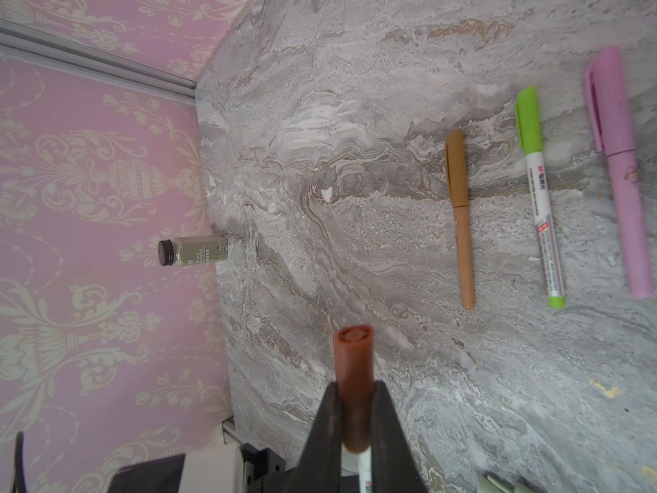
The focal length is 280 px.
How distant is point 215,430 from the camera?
0.662 metres

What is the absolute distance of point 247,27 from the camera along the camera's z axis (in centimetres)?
45.5

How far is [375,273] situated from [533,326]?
0.489ft

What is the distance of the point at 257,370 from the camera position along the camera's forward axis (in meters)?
0.521

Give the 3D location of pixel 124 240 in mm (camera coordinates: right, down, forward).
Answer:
(-398, -12, 592)

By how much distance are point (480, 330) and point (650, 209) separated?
5.18 inches

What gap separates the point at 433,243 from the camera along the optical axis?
0.245 m

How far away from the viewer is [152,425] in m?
0.591

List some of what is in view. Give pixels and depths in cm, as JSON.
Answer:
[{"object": "red-brown cap", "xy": [354, 375], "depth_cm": 8.3}]

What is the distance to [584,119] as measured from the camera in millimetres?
159

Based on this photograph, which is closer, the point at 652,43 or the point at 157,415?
the point at 652,43

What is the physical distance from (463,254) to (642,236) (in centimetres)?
10.3

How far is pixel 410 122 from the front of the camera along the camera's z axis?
253mm

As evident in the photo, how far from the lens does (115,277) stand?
0.577m

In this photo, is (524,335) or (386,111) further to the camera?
(386,111)

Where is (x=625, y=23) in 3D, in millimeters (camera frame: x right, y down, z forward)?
(175, -123, 142)

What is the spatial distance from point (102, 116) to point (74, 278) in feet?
0.971

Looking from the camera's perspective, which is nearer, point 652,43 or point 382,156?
point 652,43
